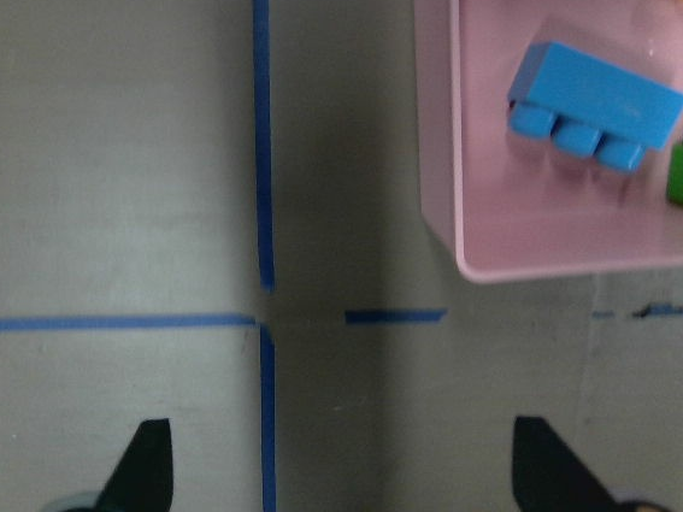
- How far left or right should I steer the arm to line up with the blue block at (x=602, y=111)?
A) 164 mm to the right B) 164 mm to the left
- A) 164 mm to the right
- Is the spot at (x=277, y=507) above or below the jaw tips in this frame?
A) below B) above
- A) below
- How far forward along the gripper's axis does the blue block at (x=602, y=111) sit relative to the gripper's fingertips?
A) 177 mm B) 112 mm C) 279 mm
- A) 177 mm
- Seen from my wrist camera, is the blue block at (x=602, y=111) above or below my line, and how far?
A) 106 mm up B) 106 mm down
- A) 106 mm up
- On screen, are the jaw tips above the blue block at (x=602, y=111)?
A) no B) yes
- A) no
